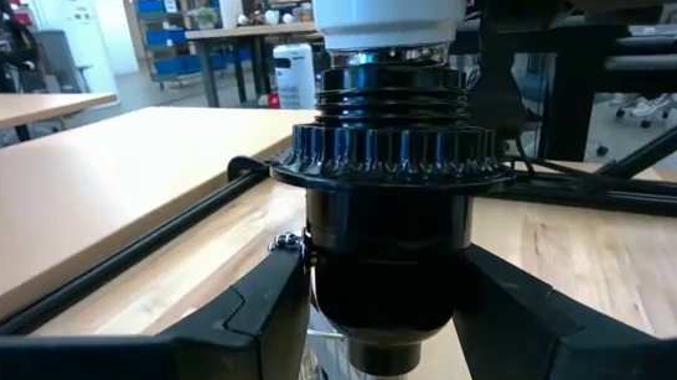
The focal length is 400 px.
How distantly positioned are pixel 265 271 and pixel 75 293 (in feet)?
1.45

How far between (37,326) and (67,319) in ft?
0.09

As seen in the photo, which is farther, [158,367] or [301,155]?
[301,155]

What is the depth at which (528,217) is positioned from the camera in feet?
1.70

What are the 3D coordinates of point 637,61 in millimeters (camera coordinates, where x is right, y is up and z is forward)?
(559, 241, 734)

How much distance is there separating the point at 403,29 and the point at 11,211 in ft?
2.59

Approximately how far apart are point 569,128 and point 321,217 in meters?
0.87

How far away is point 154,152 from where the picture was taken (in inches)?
35.29

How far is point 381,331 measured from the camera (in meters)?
0.09

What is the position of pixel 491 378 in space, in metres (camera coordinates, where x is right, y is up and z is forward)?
(0.030, -0.037, 0.079)

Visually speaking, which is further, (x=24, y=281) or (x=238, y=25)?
(x=238, y=25)

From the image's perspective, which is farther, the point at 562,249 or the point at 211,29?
the point at 211,29

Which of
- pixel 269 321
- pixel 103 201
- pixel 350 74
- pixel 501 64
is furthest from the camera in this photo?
pixel 103 201

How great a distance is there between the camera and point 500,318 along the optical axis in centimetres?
7.5

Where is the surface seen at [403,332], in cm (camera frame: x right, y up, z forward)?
(1.5, -3.3, 9.3)

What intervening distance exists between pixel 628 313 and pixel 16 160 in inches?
46.45

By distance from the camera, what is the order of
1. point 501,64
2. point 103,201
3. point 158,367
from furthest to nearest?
1. point 103,201
2. point 501,64
3. point 158,367

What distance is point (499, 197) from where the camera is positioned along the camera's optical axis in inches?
22.45

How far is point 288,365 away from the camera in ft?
0.26

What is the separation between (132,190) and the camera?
2.278ft

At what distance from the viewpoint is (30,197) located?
697 millimetres

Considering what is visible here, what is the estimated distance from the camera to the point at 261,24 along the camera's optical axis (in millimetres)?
2645

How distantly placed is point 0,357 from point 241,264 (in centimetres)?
44.4
